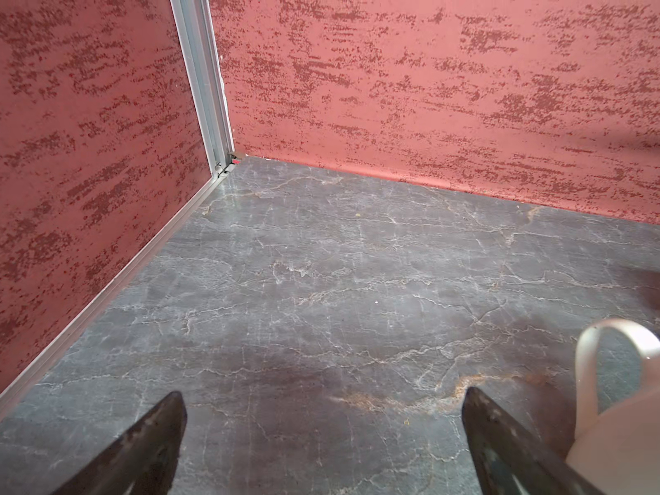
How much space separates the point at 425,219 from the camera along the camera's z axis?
35.7 centimetres

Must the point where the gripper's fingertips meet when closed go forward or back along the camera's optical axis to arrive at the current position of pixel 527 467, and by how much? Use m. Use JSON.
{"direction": "back", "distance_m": 0.027}

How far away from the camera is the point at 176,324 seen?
23.7 cm

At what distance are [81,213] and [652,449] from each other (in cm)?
42.5

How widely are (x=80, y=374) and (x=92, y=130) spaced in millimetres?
214

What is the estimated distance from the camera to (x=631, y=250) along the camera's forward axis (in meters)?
0.339

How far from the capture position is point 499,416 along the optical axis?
0.079m

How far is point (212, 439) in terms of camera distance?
0.595 ft

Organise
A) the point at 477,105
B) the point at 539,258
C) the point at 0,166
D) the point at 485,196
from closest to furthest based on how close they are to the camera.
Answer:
the point at 0,166 < the point at 539,258 < the point at 477,105 < the point at 485,196

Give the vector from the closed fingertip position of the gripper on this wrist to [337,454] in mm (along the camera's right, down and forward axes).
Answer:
(8, 74, 86)

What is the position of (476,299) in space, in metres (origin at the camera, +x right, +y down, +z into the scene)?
(0.142, 0.047, 0.274)

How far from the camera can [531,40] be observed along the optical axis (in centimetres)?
31.4

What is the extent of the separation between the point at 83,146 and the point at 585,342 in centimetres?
43.0

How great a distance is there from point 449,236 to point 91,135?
0.397 meters

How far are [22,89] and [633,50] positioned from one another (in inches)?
22.63

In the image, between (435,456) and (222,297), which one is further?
(222,297)

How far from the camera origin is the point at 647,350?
5.53 inches

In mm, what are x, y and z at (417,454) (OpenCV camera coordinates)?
(57, 126, 183)

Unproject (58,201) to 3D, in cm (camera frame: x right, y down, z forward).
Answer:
(-25.1, -4.0, 25.1)

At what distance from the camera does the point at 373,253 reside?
0.310m

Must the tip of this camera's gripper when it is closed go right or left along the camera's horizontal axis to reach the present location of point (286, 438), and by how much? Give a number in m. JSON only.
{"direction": "left", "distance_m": 0.026}

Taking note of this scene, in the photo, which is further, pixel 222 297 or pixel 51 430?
pixel 222 297

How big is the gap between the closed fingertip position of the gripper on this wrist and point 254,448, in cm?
12.0

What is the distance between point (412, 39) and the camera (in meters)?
0.336

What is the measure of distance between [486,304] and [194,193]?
0.432 metres

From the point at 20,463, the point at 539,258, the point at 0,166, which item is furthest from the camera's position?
the point at 539,258
